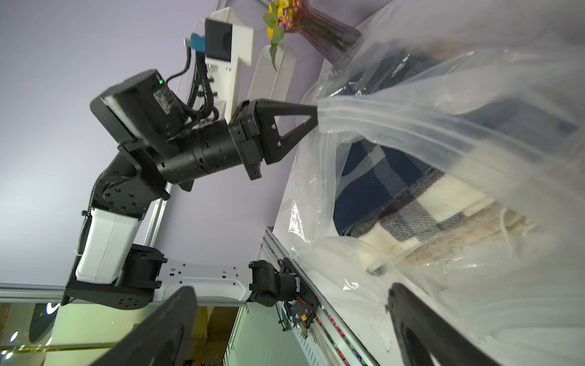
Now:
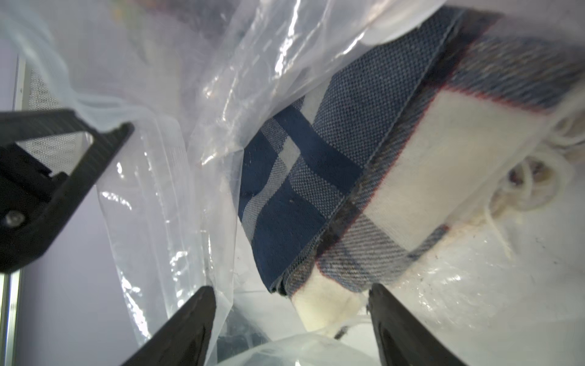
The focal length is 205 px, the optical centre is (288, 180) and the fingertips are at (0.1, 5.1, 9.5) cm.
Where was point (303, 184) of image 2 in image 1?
[382, 174]
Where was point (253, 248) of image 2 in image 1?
[335, 206]
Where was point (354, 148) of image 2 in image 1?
[420, 161]
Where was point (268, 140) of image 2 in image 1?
[363, 145]
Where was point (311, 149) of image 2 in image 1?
[393, 155]
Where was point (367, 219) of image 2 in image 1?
[418, 202]
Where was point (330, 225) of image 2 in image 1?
[393, 202]
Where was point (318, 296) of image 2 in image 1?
[373, 241]
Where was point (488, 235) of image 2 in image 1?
[503, 242]
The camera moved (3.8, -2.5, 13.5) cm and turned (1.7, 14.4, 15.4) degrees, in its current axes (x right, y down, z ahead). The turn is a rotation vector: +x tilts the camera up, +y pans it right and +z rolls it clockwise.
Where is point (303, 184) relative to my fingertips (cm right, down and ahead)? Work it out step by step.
In image 1: (382, 174)
Lens distortion: small, but non-square pixels can throw off triangulation
Depth ≈ 16.6 cm
Right of the camera = (x - centre x) × depth / focal length = (303 - 288) × 16.6 / 205 = 1.2 cm
Down from the camera = (y - centre y) × depth / focal length = (184 - 180) × 16.6 / 205 = 0.3 cm
From the fingertips = (right, down, depth) - fingertips = (1.2, 0.3, 16.6) - (0.1, 5.1, 9.5) = (1.1, -4.8, 7.1) cm
Would the fingertips close on that exact spot? no
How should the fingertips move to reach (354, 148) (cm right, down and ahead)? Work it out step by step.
In image 1: (420, 161)
Lens distortion: small
With the camera's turn undone = (420, 161) rotated by (-1.7, -14.4, -15.4) degrees = (349, 145)
Parallax in x = 349 - 354 = -5 px, too small to triangulate
Depth ≈ 13.9 cm
Right of the camera ≈ 4.4 cm
Down from the camera ≈ -2.0 cm
From the fingertips = (right, down, depth) - fingertips = (4.4, -2.0, 13.9) - (0.1, 5.1, 9.5) = (4.3, -7.1, 4.4) cm
Would the fingertips close on that exact spot? no
